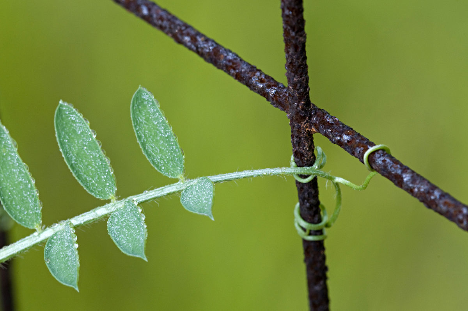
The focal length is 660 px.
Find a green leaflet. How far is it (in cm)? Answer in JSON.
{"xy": [83, 152], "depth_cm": 8.9}
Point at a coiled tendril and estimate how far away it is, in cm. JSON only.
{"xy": [335, 181], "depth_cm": 8.6}
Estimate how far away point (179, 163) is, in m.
0.087
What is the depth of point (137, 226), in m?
0.081
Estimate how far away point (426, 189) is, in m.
0.068
